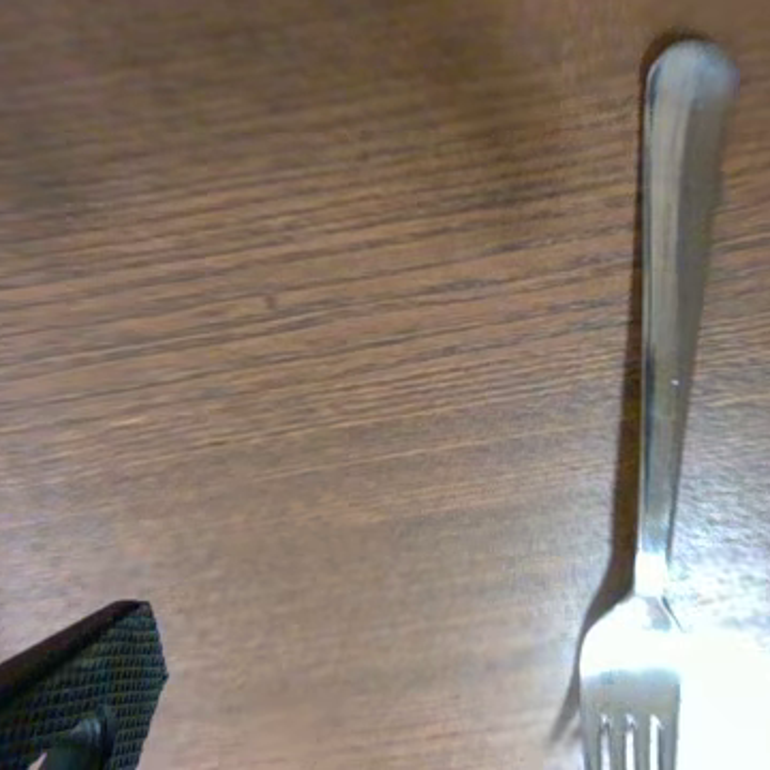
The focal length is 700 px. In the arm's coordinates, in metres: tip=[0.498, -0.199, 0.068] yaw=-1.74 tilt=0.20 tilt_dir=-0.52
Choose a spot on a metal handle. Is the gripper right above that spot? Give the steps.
Metal handle: pixel (689, 93)
Spot straight below the gripper: (466, 459)
Offset right in the picture ≈ 0.046 m
Offset up in the picture ≈ 0.081 m
Picture right, in the arm's axes = (cos(yaw), sin(yaw)) = (cos(-1.74), sin(-1.74)) = (-0.168, -0.986)
Picture up, in the arm's axes = (-sin(yaw), cos(yaw)) = (0.986, -0.168)
Move = offset right × picture right + offset up × picture up = 0.046 × (-0.168, -0.986) + 0.081 × (0.986, -0.168) = (0.072, -0.059) m
Target = tip + move = (0.498, -0.199) + (0.072, -0.059) = (0.570, -0.258) m
Distance to move = √(0.072² + (-0.059)²) = 0.093 m
Lined up (within 0.02 m)? 0.093 ≥ 0.02, so no
